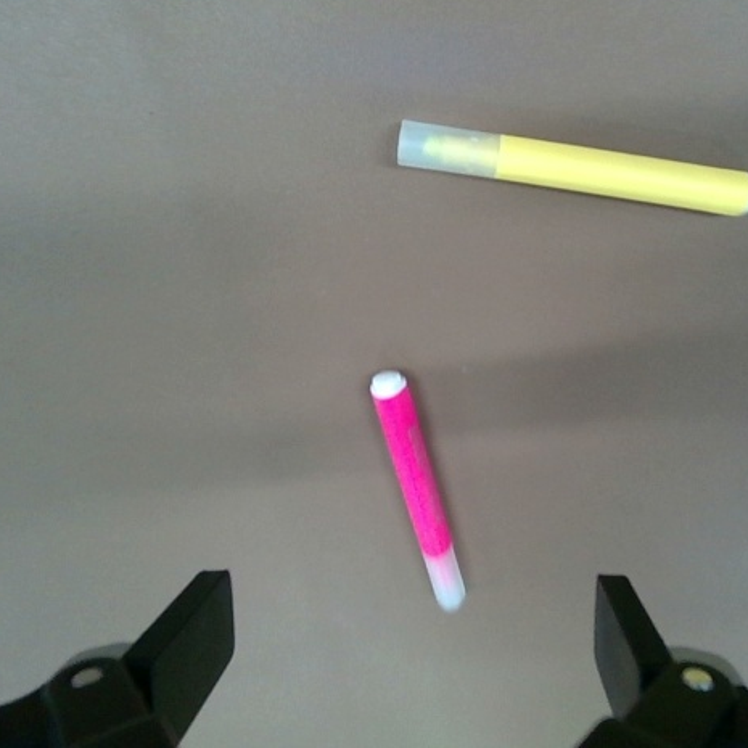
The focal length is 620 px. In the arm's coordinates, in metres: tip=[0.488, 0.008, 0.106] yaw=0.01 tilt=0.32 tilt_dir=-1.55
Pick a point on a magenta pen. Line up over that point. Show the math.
Magenta pen: at (391, 398)
Going straight down, the gripper lands at: (433, 391)
Gap right in the picture ≈ -0.017 m
Gap up in the picture ≈ 0.002 m
Picture right, in the arm's axes = (cos(yaw), sin(yaw)) = (cos(0.01), sin(0.01)) = (1.000, 0.010)
Picture up, in the arm's axes = (-sin(yaw), cos(yaw)) = (-0.010, 1.000)
Move = gap right * picture right + gap up * picture up = -0.017 * (1.000, 0.010) + 0.002 * (-0.010, 1.000) = (-0.017, 0.002) m
New position = tip + move = (0.488, 0.008) + (-0.017, 0.002) = (0.471, 0.010) m
Distance to move = sqrt((-0.017)^2 + 0.002^2) = 0.017 m
Already lined up (within 0.02 m)? 0.017 < 0.02, so yes
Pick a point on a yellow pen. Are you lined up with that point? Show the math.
Yellow pen: at (428, 145)
Going straight down, the gripper lands at: (433, 391)
Gap right in the picture ≈ 0.001 m
Gap up in the picture ≈ 0.101 m
Picture right, in the arm's axes = (cos(yaw), sin(yaw)) = (cos(0.01), sin(0.01)) = (1.000, 0.010)
Picture up, in the arm's axes = (-sin(yaw), cos(yaw)) = (-0.010, 1.000)
Move = gap right * picture right + gap up * picture up = 0.001 * (1.000, 0.010) + 0.101 * (-0.010, 1.000) = (0.000, 0.101) m
New position = tip + move = (0.488, 0.008) + (0.000, 0.101) = (0.488, 0.109) m
Distance to move = sqrt(0.000^2 + 0.101^2) = 0.101 m
Lined up (within 0.02 m)? 0.101 >= 0.02, so no
